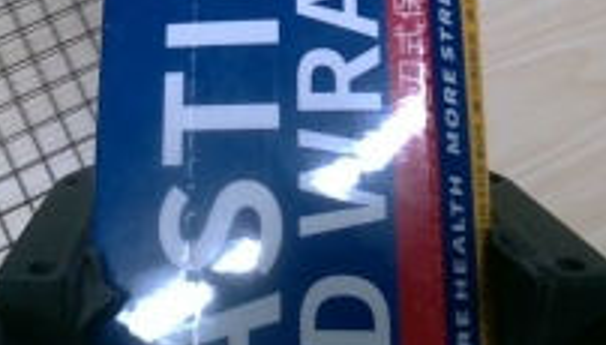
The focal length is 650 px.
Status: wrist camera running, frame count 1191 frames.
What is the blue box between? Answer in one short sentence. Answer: The blue box is between the two dark gripper fingers.
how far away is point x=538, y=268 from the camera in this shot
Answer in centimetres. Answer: 7.7
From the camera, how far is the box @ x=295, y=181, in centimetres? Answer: 8.0
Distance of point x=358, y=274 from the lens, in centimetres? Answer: 7.8
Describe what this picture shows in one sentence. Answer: A close-up shows a shiny blue box with large white letters and a red stripe between two dark gripper fingers, with a wire grid and a pale wood-look surface behind it.
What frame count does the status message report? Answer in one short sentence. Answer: The status message reports 1191 frames.
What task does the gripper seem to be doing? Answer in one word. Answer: Grasping
